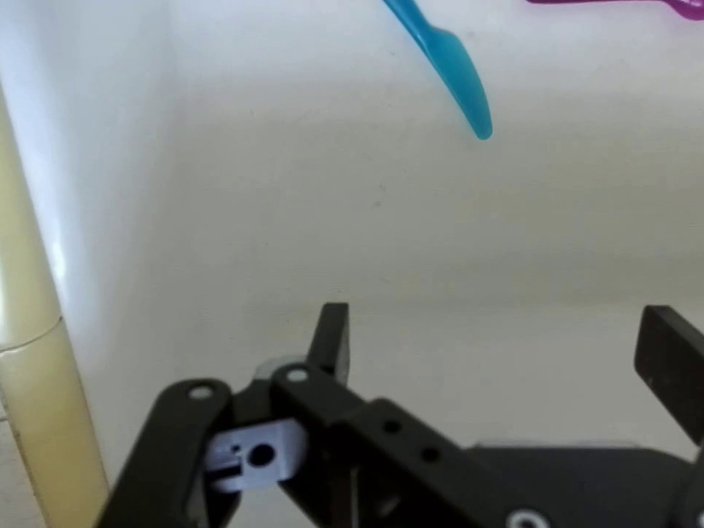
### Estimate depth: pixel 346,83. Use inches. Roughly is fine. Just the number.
13

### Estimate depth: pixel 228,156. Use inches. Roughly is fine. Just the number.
14

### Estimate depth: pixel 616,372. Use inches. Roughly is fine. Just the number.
19

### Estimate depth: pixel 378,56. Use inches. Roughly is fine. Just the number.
13

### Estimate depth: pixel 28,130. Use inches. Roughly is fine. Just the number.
7

